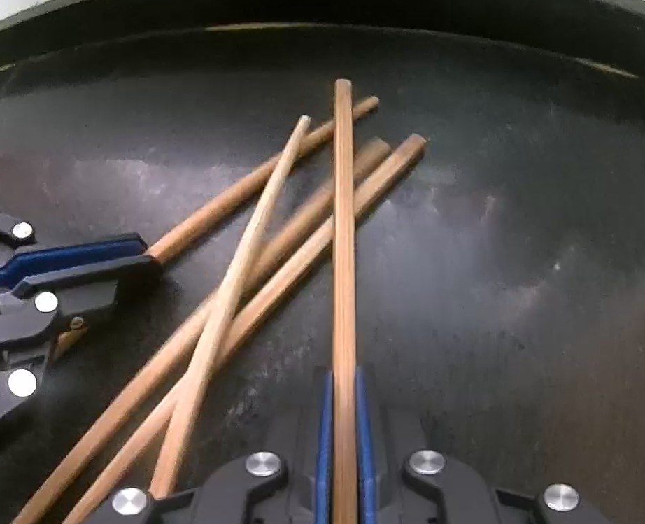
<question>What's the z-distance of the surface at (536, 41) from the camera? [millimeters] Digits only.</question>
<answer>180</answer>
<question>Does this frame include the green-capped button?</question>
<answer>no</answer>
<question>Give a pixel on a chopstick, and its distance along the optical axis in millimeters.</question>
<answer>(253, 236), 143 millimetres</answer>
